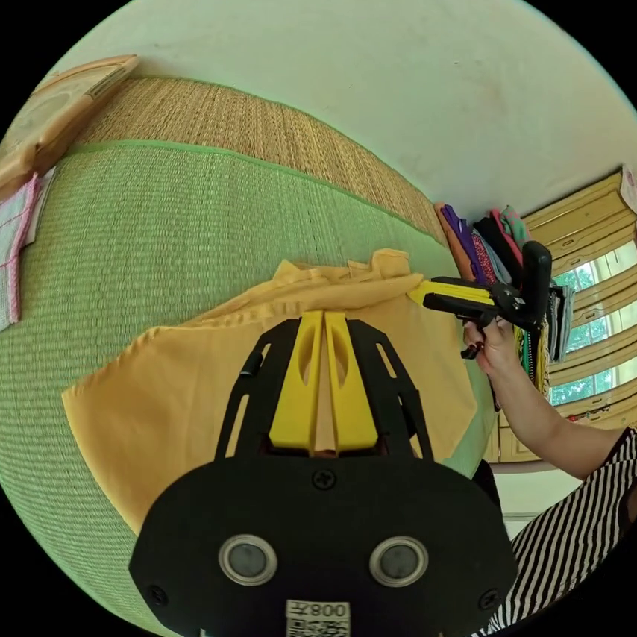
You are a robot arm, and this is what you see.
- pixel (x=483, y=245) distance from lens: 46.0 in
- pixel (x=417, y=198) distance from lens: 33.4 in
- pixel (x=142, y=273) distance from lens: 7.2 in
- pixel (x=509, y=260) distance from lens: 41.4 in
